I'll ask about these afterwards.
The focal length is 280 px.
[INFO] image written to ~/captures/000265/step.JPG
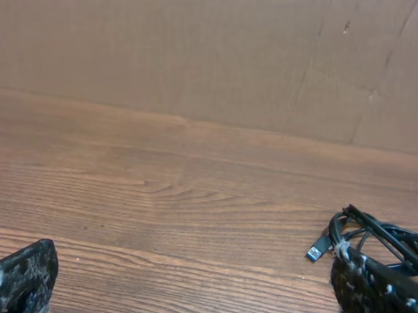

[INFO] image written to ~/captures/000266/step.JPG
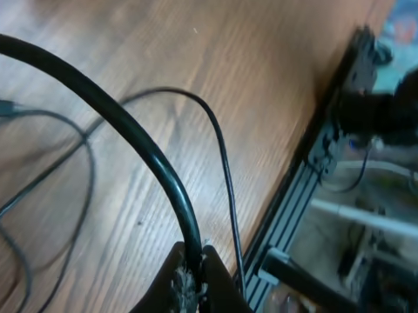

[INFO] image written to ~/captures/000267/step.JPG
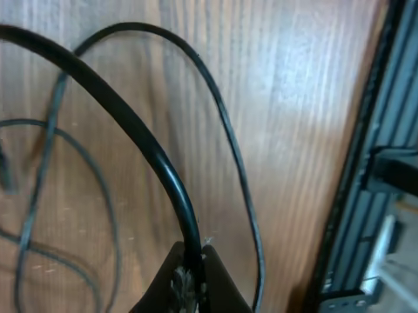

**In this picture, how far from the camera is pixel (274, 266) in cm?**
31.2 centimeters

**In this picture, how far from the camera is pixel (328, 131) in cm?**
27.3 centimeters

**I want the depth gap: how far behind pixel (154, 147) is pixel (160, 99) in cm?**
13.5 centimeters

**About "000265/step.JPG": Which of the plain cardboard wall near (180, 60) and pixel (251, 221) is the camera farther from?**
the plain cardboard wall near (180, 60)

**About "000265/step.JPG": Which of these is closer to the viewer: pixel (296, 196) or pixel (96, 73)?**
pixel (296, 196)

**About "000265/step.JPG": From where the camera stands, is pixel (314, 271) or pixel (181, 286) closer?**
pixel (181, 286)

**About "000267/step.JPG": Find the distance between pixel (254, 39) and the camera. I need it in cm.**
22.4 centimeters

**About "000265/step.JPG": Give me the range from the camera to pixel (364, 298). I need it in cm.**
8.0 centimeters

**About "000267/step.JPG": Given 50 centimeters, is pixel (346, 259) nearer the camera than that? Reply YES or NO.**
YES

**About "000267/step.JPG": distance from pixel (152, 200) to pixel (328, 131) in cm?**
17.6 centimeters

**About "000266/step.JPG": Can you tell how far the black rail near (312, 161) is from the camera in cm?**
41.6 centimeters

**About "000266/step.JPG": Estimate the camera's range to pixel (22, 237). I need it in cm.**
23.9 centimeters

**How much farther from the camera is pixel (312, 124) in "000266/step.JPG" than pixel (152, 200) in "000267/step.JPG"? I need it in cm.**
19.1 centimeters

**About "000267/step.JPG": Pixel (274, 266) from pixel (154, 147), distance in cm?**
27.5 centimeters

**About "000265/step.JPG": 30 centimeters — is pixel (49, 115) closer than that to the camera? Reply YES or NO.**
NO

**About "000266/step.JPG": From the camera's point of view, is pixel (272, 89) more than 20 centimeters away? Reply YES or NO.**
YES

